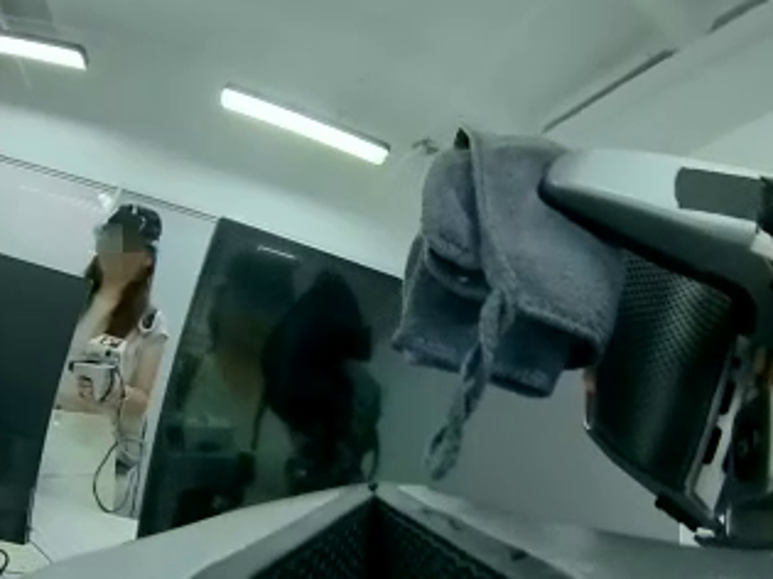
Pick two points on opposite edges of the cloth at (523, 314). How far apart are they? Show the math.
Physical span ≈ 7.6 cm
Edges: (403, 294), (613, 329)
Apparent span = √((613 − 403)² + (329 − 294)²) = 213 px
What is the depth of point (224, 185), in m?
2.837
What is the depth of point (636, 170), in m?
0.112
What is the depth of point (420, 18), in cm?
218.3
